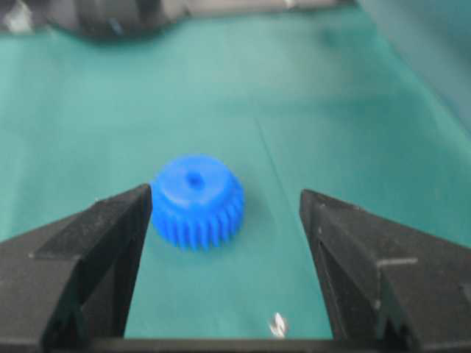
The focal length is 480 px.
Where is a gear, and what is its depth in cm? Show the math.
Position in the image: (198, 199)
Opposite edges: (196, 156), (198, 249)
Span in pixels = √((198 − 196)² + (249 − 156)²) = 93 px
Real span ≈ 8.0 cm
Depth = focal length × real span ÷ span in pixels = 480 × 8.0 ÷ 93 = 41.3 cm
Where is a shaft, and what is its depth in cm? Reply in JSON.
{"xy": [277, 325], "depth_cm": 34.2}
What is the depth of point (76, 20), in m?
0.665
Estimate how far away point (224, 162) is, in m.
0.476
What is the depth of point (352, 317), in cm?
12.0
